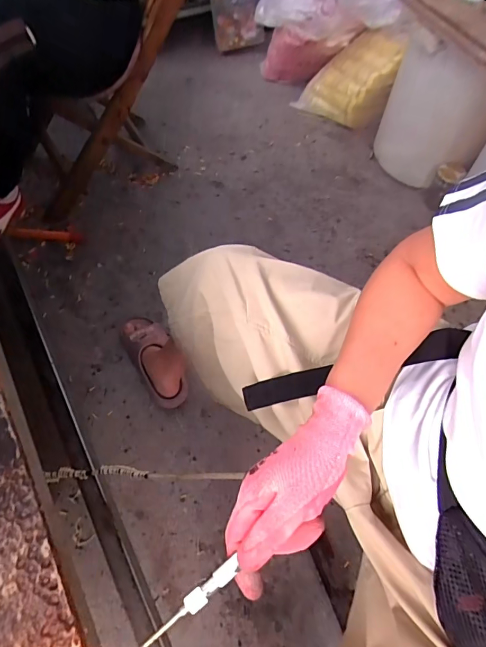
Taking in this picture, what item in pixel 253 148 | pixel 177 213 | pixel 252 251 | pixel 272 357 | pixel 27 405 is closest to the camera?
pixel 272 357

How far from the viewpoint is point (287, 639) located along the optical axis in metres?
0.778

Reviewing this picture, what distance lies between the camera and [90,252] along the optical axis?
3.656ft

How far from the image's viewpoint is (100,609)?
0.752 m

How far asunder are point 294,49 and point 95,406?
118.2 centimetres

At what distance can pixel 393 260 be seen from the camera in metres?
0.402

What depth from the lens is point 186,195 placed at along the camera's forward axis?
119.9cm

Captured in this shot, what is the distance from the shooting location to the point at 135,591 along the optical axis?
2.158 feet

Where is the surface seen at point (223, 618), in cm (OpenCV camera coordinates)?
(-3.7, 55.2, 77.7)

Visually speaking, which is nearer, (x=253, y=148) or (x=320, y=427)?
(x=320, y=427)

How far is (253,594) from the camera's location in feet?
1.000

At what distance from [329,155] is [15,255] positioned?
0.978 m

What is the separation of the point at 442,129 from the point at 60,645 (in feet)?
4.174

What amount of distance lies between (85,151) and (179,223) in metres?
0.349

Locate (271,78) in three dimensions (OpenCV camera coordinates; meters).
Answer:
(0.100, -0.850, 1.441)

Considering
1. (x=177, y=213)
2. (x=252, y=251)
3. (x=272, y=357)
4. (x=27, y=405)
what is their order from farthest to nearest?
(x=177, y=213) → (x=27, y=405) → (x=252, y=251) → (x=272, y=357)

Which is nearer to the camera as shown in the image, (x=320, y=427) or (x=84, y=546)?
(x=320, y=427)

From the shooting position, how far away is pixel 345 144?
136.0cm

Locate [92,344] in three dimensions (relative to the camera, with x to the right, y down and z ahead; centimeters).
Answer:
(-36.0, 5.1, 99.9)

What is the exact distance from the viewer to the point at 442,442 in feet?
1.259

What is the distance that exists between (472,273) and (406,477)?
0.684 feet

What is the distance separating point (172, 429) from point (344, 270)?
627mm

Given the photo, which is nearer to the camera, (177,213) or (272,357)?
(272,357)
